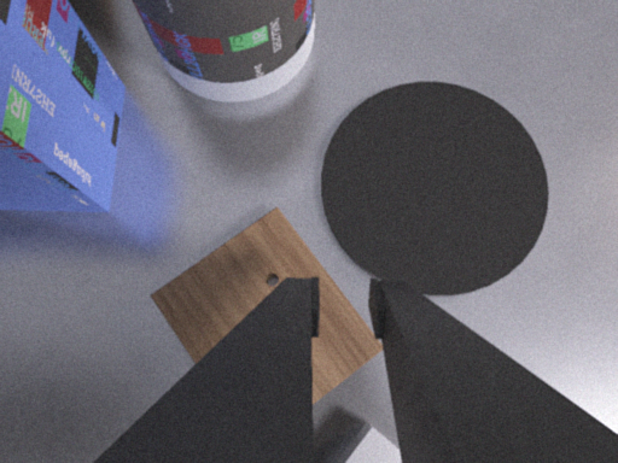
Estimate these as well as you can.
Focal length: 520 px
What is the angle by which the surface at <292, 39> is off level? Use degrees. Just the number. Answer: 90
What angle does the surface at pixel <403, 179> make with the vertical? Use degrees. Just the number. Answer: 90
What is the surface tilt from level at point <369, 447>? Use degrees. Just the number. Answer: 0
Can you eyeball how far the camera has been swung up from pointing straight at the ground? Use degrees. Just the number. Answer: 15
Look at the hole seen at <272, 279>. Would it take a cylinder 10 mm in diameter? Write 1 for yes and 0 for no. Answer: 0
